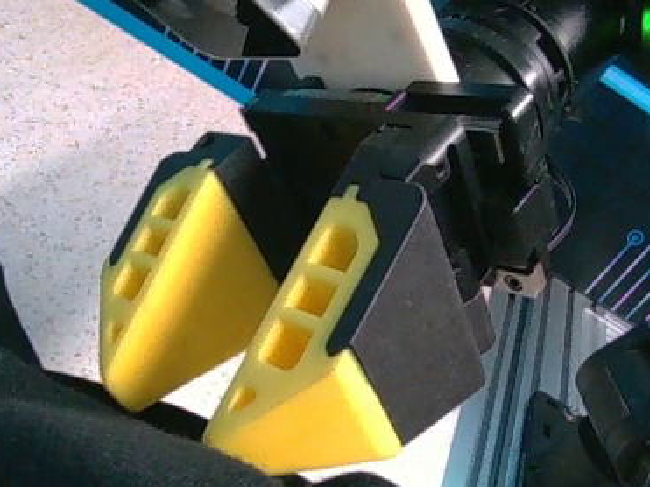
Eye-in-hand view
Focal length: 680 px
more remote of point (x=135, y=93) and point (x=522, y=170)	point (x=135, y=93)
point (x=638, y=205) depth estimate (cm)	66
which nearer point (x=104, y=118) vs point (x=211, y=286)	point (x=211, y=286)
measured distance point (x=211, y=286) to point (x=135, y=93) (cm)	49
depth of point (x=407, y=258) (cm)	14
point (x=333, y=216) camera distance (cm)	15
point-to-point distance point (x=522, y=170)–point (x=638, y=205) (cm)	57
